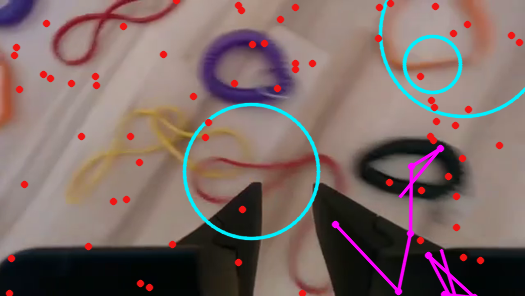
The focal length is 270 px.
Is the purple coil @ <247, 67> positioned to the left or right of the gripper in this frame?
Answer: left
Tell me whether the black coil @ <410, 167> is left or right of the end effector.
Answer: right
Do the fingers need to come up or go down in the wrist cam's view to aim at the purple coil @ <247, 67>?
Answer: up
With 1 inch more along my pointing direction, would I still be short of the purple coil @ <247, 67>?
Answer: yes
